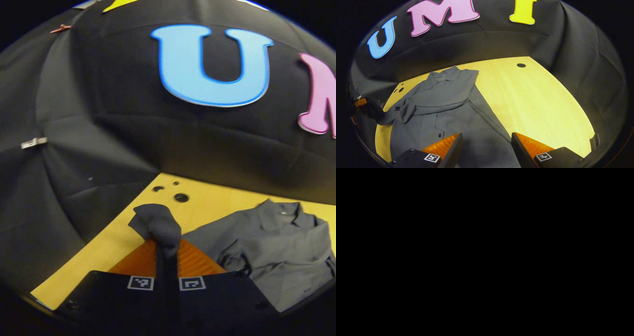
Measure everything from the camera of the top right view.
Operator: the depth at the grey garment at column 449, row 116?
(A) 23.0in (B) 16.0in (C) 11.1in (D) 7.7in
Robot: (C) 11.1in
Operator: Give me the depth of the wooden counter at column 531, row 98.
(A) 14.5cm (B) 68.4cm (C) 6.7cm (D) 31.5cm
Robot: (D) 31.5cm
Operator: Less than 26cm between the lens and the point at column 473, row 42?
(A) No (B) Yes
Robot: (A) No
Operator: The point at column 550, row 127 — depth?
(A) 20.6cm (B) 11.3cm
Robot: (A) 20.6cm
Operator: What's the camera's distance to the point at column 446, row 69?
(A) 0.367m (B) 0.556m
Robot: (B) 0.556m
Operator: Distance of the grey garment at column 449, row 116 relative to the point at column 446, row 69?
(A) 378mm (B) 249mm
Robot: (A) 378mm
